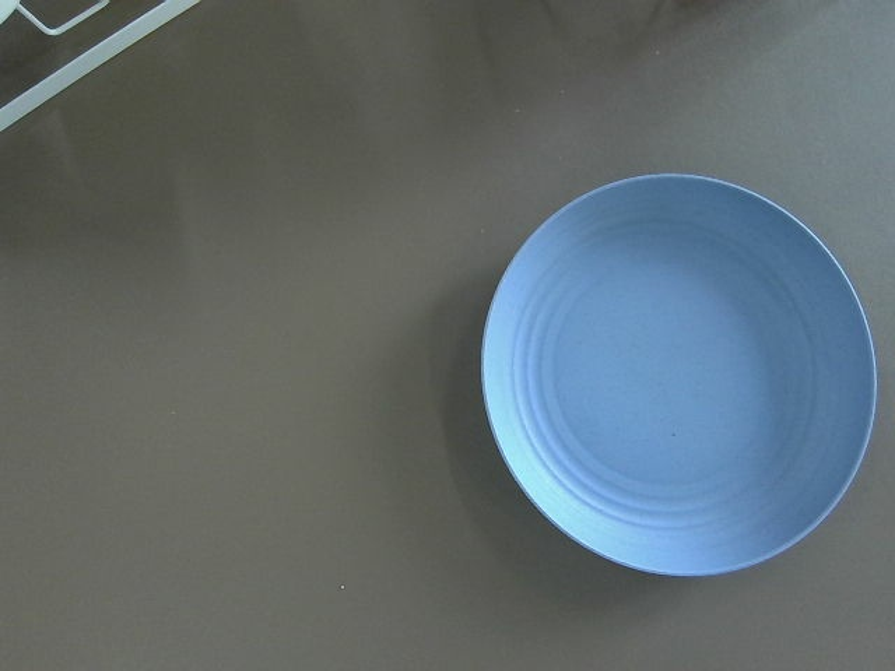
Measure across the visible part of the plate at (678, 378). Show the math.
Actual size ≈ 22.5 cm
Opposite edges: (679, 175), (679, 575)
Size in the image = 575 − 175 = 400 px
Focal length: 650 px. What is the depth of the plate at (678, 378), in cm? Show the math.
Depth = focal length × actual size ÷ size in the image = 650 × 22.5 ÷ 400 = 36.6 cm
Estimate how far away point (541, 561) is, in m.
0.37
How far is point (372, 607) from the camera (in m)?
0.36
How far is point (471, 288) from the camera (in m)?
0.39
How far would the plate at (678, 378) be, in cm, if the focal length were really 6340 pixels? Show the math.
Depth = focal length × actual size ÷ size in the image = 6340 × 22.5 ÷ 400 = 356.6 cm
